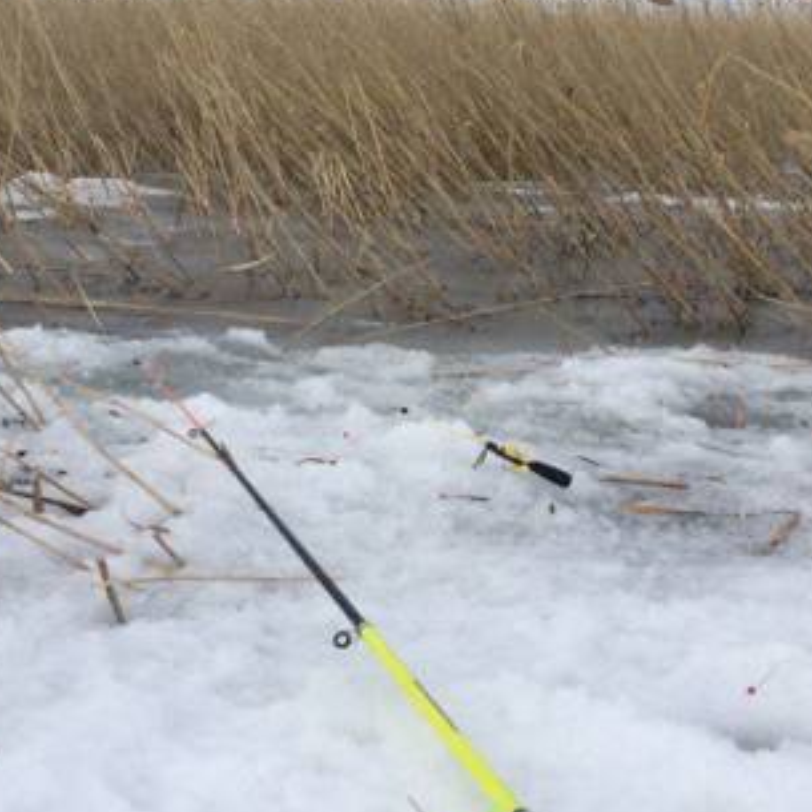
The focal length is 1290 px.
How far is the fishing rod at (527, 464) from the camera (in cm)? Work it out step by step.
Opposite edges: (481, 443), (572, 484)
Actual size ≈ 16.3 cm
Apparent size = √((572 − 481)² + (484 − 443)²) = 100 px
Depth = focal length × actual size ÷ apparent size = 1290 × 16.3 ÷ 100 = 210.3 cm
